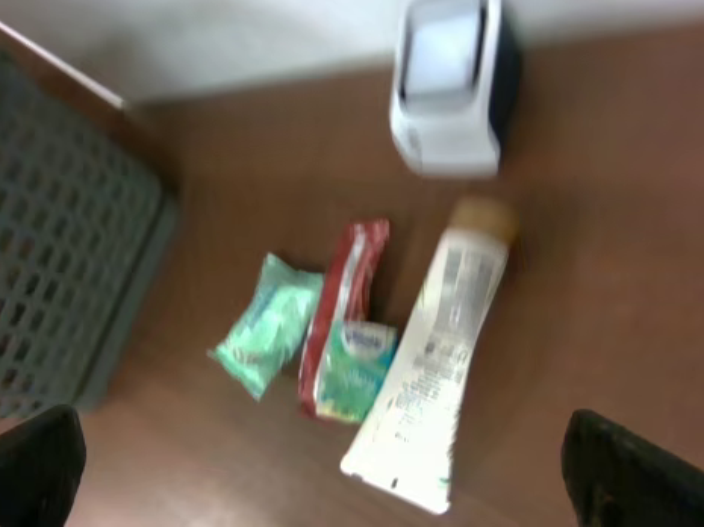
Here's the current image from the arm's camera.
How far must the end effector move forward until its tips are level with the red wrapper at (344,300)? About 293 mm.
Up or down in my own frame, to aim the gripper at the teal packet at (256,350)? Down.
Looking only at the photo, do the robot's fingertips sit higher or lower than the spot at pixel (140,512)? Higher.
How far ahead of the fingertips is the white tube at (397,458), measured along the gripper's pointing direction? About 178 mm.
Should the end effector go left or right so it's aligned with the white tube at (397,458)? Right.
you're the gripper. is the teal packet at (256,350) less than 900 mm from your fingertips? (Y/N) Y.
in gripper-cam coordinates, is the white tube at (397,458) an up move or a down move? Down.
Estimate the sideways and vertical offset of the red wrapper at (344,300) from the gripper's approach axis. Right: 18 mm and down: 140 mm.
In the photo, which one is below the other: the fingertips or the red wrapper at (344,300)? The fingertips.
